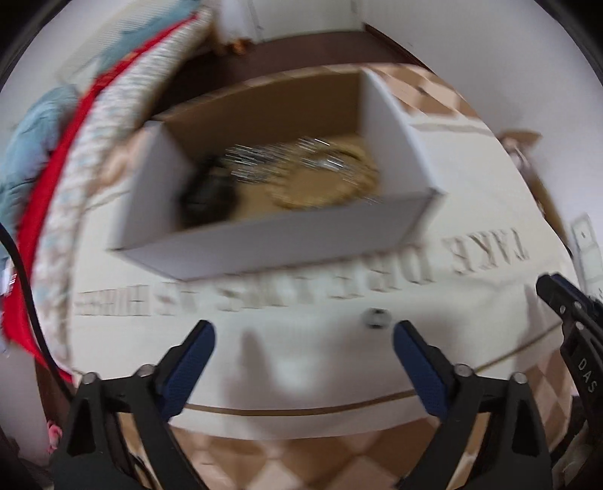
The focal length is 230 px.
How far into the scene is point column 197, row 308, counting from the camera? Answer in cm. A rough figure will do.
16
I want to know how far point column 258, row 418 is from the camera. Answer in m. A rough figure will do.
0.13
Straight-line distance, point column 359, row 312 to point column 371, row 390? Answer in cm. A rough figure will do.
5
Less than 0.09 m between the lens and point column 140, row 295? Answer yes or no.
No.
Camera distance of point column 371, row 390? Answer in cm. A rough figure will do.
13
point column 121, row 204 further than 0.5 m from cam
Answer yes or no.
No.
